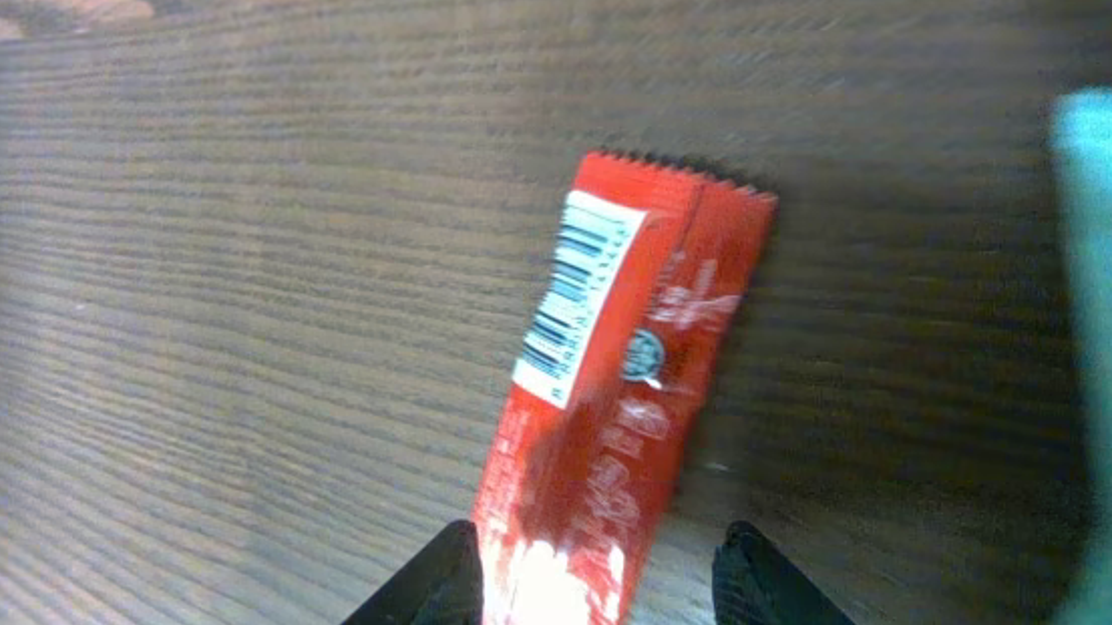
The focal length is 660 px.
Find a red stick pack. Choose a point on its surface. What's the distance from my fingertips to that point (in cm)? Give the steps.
Where the fingertips would meet: at (585, 560), depth ≈ 9.5 cm
Red stick pack: at (660, 240), depth ≈ 9.8 cm
Ahead = object depth − fingertip depth = 9.8 − 9.5 = 0.3 cm
Right of the fingertips ≈ 1.1 cm
Down from the fingertips ≈ -4.7 cm
Distance = √(ahead² + right² + down²) = √(0.3² + 1.1² + (-4.7)²) = 4.8 cm
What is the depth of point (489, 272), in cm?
12.0
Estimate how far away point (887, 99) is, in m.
0.09
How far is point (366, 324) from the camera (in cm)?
13.4
